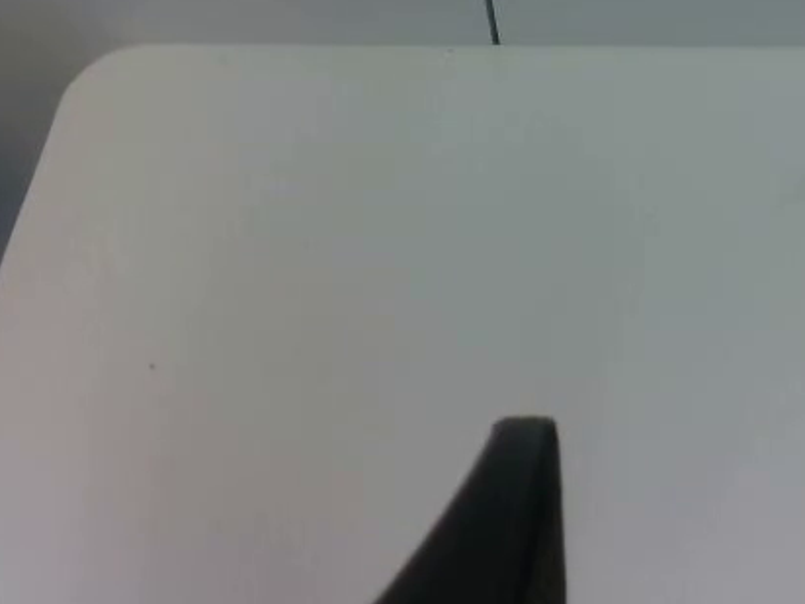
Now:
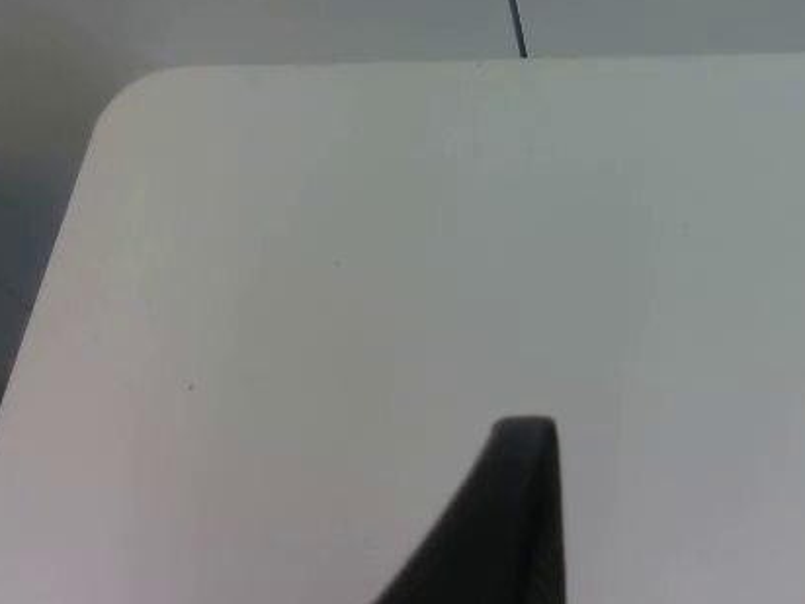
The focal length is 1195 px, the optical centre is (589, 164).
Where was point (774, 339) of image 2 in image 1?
[738, 331]
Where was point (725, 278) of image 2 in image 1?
[692, 269]
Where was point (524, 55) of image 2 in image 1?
[497, 41]
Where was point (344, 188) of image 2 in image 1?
[313, 170]
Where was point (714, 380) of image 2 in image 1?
[677, 370]
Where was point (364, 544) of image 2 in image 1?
[323, 526]
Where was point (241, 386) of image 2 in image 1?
[203, 365]
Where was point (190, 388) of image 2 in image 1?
[151, 366]
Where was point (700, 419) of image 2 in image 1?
[663, 408]
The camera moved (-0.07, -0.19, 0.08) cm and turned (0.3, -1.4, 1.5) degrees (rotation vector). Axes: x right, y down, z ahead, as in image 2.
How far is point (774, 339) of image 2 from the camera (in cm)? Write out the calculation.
Match in image 1: (738, 331)
Lens distortion: small
Without the rotation = (738, 331) rotated by (-0.3, 1.4, -1.5) degrees = (772, 334)
Shift in y = 334 - 339 = -5 px, too small to triangulate
Depth ≈ 50.1 cm
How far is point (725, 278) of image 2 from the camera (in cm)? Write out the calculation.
Match in image 1: (692, 269)
Lens distortion: small
Without the rotation = (692, 269) rotated by (-0.3, 1.4, -1.5) degrees = (724, 272)
Shift in y = 272 - 278 = -6 px, too small to triangulate
Depth ≈ 52.0 cm
